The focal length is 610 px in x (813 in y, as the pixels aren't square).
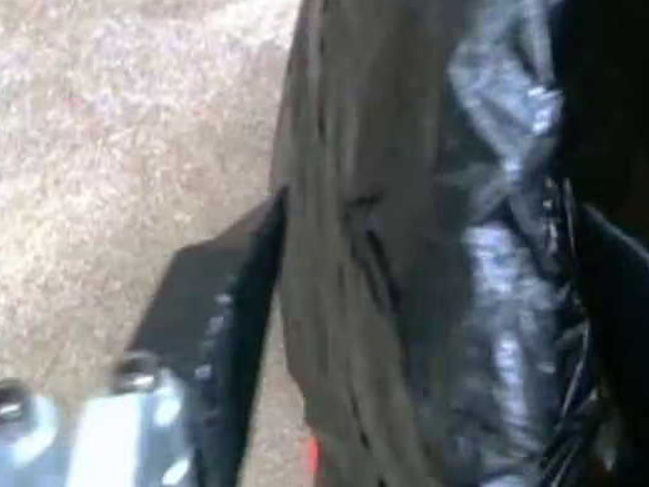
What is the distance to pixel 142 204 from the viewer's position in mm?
328

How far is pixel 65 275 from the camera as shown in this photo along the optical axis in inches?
12.41

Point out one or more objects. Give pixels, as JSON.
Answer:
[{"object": "black liner", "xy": [433, 109]}]

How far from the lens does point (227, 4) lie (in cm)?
34.8

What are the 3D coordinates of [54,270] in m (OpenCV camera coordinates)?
(-0.134, 0.010, 0.314)

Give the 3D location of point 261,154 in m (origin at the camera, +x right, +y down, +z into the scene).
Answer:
(-0.035, -0.038, 0.344)

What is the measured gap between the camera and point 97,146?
1.065ft

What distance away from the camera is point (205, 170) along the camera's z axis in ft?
1.107

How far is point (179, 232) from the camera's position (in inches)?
13.06

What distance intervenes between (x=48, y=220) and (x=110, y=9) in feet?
0.293

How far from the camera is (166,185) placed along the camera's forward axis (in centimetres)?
33.2

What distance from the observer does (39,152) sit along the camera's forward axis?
0.318m
